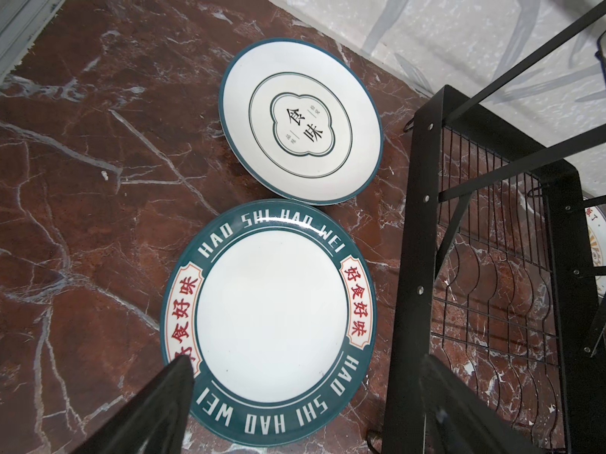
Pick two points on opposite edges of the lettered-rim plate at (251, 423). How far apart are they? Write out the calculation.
Real size ≈ 19.7 cm
Edges: (216, 218), (324, 425)
Size in the image = √((324 - 216)² + (425 - 218)²) = 233 px
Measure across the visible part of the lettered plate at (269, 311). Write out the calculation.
Real size ≈ 19.7 cm
Edges: (217, 218), (323, 425)
Size in the image = √((323 - 217)² + (425 - 218)²) = 233 px
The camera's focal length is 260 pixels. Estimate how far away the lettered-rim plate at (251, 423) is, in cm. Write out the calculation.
Distance from the camera = focal length × real size / size in the image = 260 × 19.7 / 233 = 22.0 cm
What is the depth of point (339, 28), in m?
0.394
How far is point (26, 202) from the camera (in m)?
0.205
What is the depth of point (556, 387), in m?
0.370
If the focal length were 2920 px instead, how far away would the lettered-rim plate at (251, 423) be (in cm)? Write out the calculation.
Distance from the camera = focal length × real size / size in the image = 2920 × 19.7 / 233 = 246.9 cm
